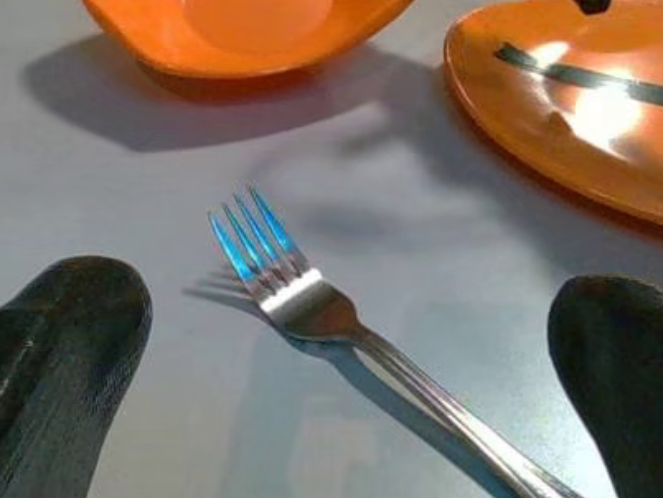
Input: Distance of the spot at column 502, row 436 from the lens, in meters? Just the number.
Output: 0.194
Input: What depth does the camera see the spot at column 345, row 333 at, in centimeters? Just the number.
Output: 22.2
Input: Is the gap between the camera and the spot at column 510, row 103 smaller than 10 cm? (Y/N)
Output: N
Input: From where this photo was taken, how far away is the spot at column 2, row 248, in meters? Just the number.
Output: 0.266
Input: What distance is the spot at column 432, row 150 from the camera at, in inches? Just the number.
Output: 11.7
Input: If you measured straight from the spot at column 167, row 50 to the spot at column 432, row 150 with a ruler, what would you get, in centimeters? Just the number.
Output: 15.0
